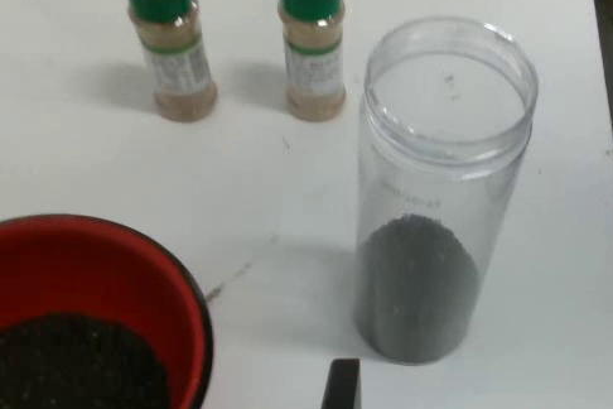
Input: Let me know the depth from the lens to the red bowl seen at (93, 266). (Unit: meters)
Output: 0.375 meters
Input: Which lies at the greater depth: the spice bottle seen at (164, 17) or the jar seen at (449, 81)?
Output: the spice bottle
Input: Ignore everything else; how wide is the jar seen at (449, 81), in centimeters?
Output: 5.9 centimeters
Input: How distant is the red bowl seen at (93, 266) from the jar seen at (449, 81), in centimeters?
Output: 20.3 centimeters
